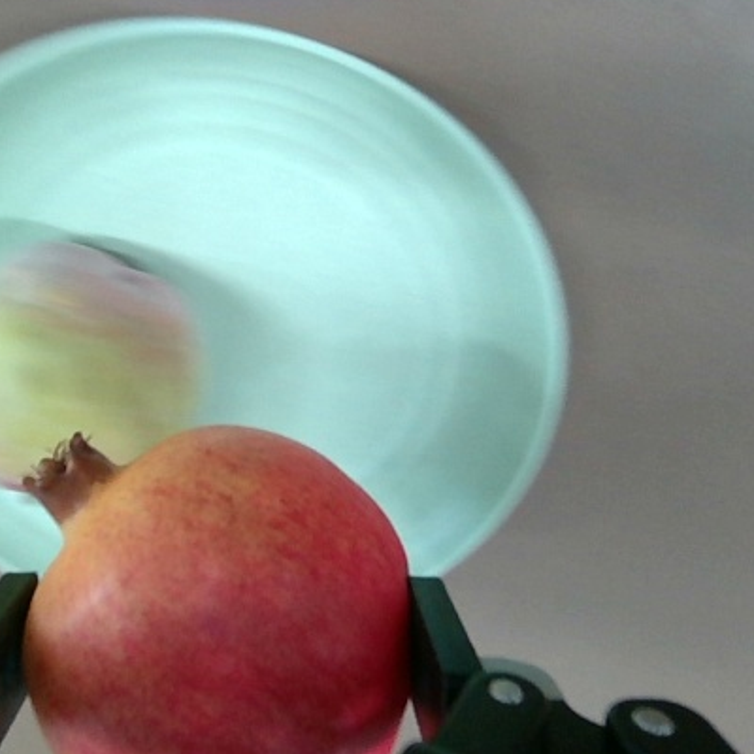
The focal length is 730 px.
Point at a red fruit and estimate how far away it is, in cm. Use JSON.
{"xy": [219, 634], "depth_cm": 12.0}
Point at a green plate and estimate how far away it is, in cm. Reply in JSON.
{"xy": [357, 259], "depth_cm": 23.5}
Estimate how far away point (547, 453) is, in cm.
27.4
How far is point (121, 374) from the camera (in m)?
0.194
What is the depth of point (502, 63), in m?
0.211
